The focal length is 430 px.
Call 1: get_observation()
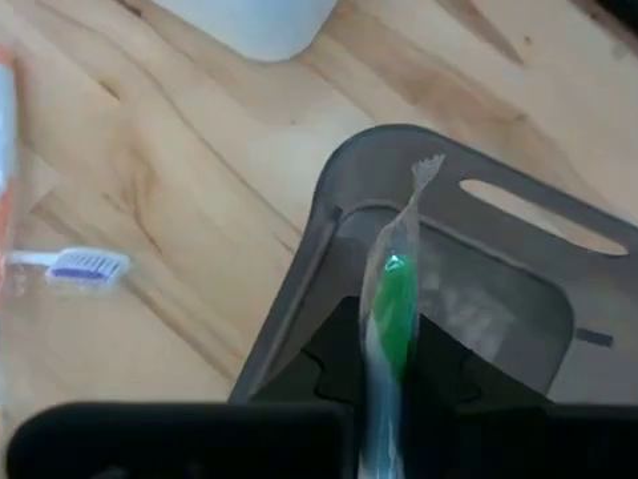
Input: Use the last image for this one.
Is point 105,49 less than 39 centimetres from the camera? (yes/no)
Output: Yes.
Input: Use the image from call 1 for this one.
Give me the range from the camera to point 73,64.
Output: About 20.3 centimetres.
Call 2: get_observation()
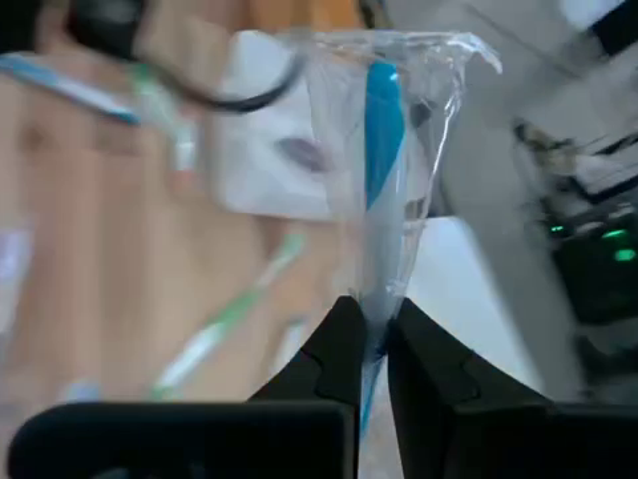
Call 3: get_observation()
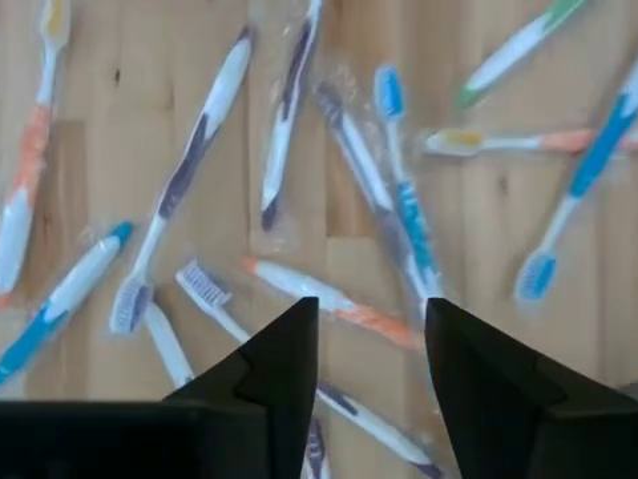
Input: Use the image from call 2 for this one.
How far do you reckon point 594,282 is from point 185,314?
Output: About 277.7 centimetres.
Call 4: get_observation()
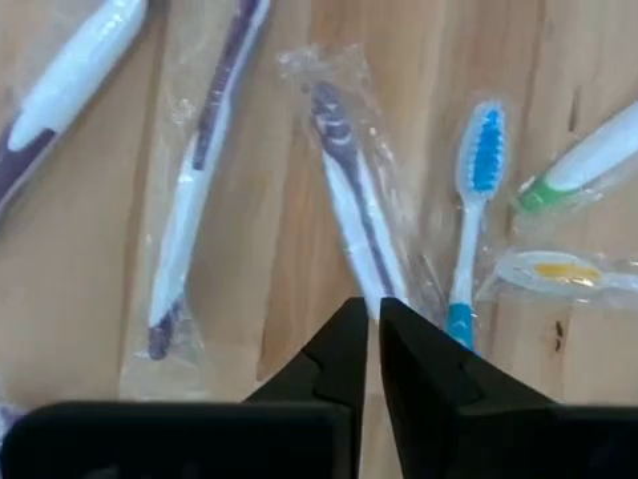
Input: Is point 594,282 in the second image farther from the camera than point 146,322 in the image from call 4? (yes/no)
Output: Yes.
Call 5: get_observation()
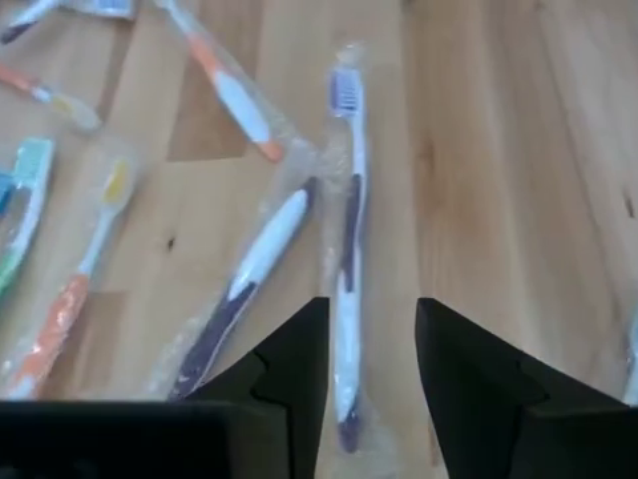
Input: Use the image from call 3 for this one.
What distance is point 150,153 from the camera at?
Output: About 25.1 centimetres.
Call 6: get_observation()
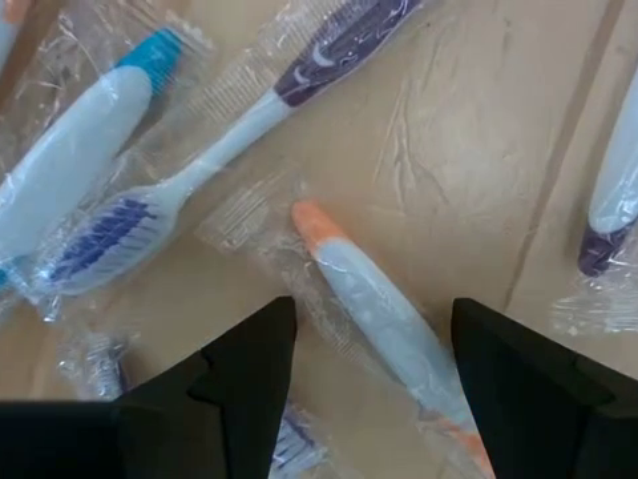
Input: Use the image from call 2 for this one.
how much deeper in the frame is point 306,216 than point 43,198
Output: About 12.3 centimetres.
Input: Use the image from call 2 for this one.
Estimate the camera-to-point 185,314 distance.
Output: About 31.9 centimetres.
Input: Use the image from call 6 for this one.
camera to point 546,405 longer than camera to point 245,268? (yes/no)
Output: No.
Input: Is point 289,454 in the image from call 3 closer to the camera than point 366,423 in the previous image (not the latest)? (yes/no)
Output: Yes.
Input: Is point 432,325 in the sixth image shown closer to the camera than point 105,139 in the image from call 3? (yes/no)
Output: Yes.
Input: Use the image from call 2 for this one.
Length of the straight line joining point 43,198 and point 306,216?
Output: About 21.3 centimetres.
